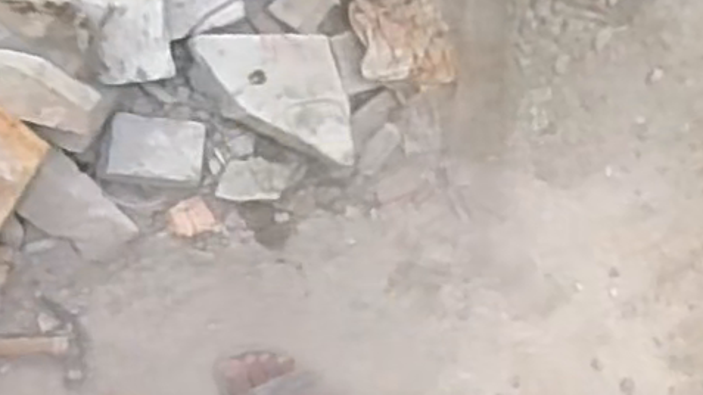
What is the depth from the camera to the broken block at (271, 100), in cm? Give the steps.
Opposite edges: (194, 88), (345, 89)
True size across the line of sight: about 18.2 cm
Apparent size = sqrt((345 - 194)^2 + (89 - 88)^2) = 151 px
Focal length: about 950 px
Depth = focal length * true size / apparent size = 950 * 18.2 / 151 = 114.5 cm
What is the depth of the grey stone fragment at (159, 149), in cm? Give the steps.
Opposite edges: (102, 148), (204, 160)
True size across the line of sight: about 12.7 cm
Apparent size = sqrt((204 - 102)^2 + (160 - 148)^2) = 103 px
Depth = focal length * true size / apparent size = 950 * 12.7 / 103 = 117.1 cm
